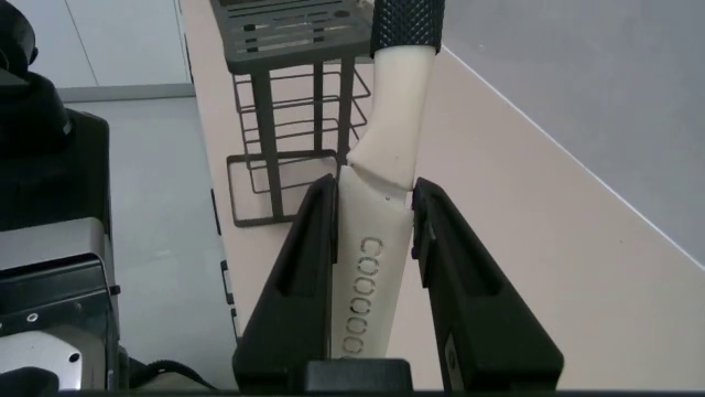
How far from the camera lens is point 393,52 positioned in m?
0.104

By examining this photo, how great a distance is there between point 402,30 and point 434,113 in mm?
513

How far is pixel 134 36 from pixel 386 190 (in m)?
1.808

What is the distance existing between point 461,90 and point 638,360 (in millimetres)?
464

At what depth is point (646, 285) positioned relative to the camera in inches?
15.77

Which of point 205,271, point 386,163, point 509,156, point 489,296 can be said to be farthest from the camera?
point 205,271

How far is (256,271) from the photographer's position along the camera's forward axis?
378 mm

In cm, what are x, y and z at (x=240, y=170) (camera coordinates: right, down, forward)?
(-14.4, -3.6, 47.4)

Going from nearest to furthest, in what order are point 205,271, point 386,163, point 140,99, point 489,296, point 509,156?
point 489,296 → point 386,163 → point 509,156 → point 205,271 → point 140,99

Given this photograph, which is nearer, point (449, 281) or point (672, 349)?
point (449, 281)

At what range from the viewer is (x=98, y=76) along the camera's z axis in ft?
5.217

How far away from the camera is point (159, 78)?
1.666 metres

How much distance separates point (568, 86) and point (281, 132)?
502 millimetres

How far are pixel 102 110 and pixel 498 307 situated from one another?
206.2cm

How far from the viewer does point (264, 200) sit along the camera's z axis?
0.440 metres

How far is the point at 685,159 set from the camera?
486mm

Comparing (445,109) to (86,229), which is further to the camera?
(445,109)

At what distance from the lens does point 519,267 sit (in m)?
0.404

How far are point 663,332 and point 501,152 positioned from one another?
0.929 ft

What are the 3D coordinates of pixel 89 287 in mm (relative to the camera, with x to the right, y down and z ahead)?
(-261, 90, 359)

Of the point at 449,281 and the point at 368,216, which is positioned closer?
the point at 449,281

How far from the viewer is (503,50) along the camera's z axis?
74.3cm

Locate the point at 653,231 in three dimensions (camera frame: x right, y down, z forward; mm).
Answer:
(388, 42, 454)
